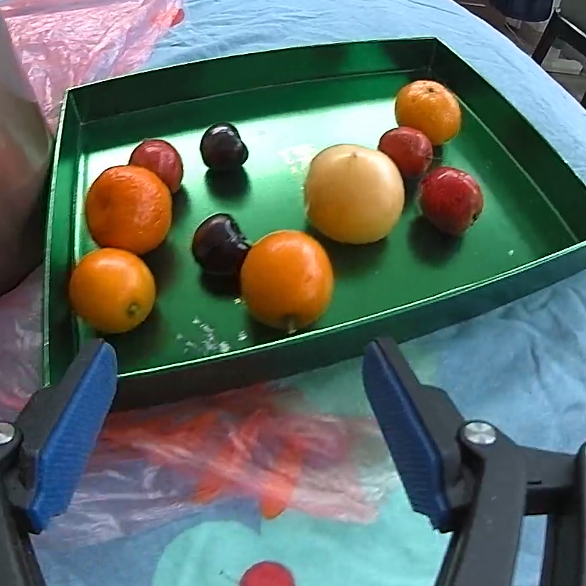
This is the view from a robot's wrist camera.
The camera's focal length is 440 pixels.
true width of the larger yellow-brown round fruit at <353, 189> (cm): 5
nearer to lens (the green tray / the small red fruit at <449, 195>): small red fruit
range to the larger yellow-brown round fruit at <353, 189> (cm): 20
